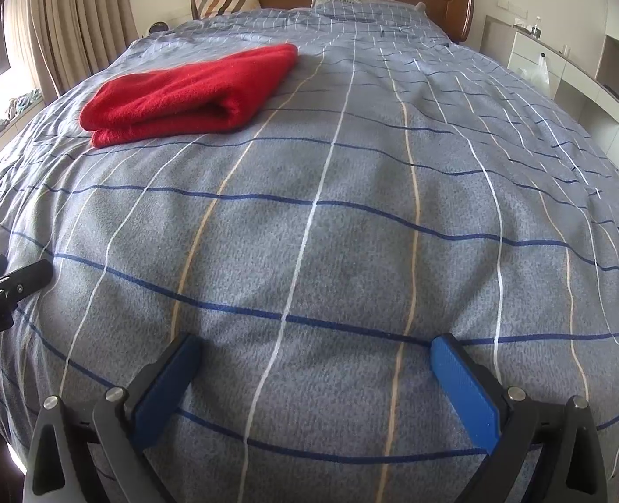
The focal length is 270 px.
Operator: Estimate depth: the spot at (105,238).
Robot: Roughly 11.2 centimeters.
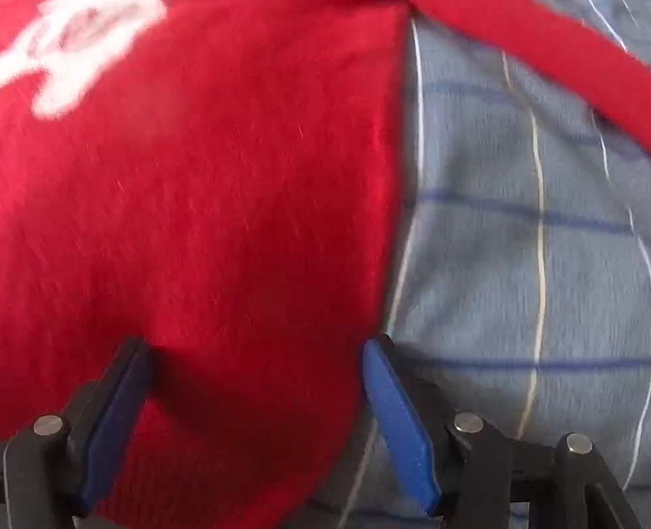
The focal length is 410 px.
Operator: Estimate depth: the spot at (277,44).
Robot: Roughly 15.2 centimeters.
